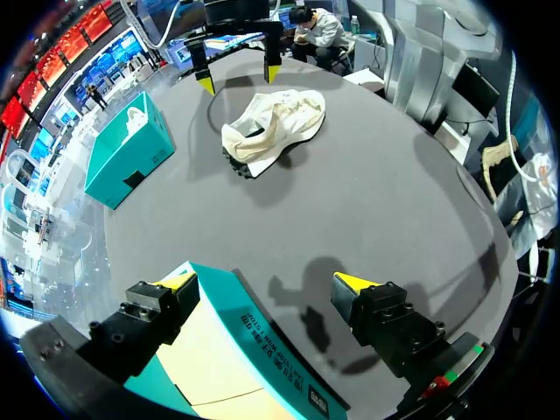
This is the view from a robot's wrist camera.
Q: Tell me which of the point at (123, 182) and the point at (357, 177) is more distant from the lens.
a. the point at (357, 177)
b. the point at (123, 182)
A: b.
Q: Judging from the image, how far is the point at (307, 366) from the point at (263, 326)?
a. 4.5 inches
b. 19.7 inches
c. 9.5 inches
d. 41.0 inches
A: a.
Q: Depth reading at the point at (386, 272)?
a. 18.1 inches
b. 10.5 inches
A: b.
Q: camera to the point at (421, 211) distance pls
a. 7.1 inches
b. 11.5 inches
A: b.
